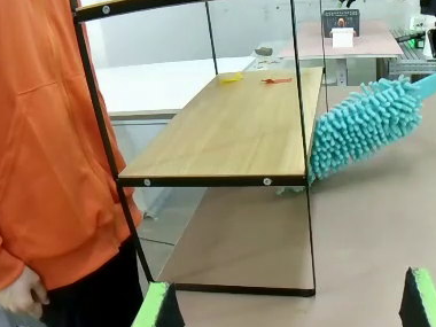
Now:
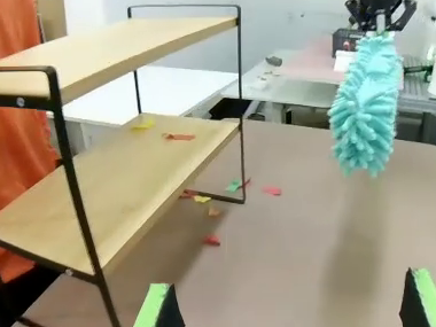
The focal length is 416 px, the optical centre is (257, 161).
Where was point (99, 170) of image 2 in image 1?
[220, 111]
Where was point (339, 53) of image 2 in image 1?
[334, 31]
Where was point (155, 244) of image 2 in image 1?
[266, 192]
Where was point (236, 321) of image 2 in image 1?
[385, 233]
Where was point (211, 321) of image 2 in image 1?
[362, 239]
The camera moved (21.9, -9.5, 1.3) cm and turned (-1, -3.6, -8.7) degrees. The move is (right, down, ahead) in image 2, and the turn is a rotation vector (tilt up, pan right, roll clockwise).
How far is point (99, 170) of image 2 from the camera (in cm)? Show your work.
In image 1: (220, 111)
Lens distortion: too large to triangulate
Estimated depth ≈ 55.6 cm
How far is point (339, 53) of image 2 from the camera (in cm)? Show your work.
In image 1: (334, 31)
Lens distortion: too large to triangulate
Estimated depth ≈ 198.9 cm
